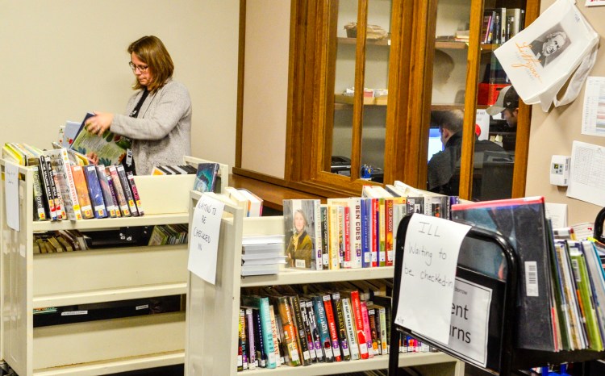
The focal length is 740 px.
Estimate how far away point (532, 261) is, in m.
1.62
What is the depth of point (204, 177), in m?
3.23
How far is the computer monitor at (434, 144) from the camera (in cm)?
344.1
